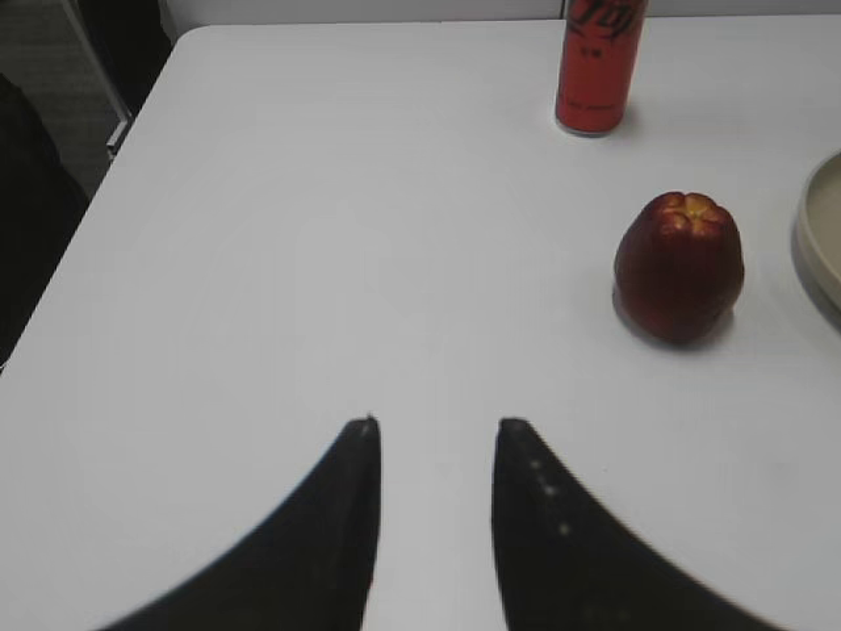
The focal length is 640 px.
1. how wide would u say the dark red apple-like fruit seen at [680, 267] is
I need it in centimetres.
6.9 centimetres
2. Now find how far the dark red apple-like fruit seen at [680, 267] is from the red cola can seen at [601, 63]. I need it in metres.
0.195 metres
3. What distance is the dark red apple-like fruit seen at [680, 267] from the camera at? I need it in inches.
13.5 inches
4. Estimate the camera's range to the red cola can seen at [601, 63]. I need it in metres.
0.466 metres
